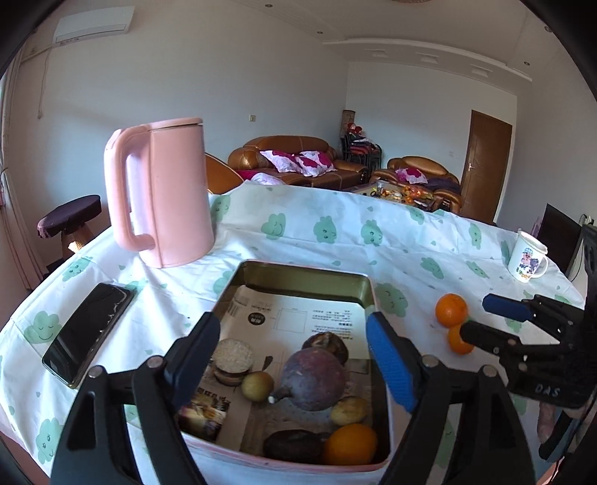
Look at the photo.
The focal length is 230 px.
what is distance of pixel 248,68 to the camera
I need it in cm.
211.7 cm
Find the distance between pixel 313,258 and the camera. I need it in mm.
354 mm
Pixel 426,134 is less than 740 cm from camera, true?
Yes
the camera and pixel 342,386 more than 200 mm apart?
No
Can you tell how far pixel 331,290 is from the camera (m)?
0.267 m
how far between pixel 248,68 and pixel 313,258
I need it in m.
3.000 m
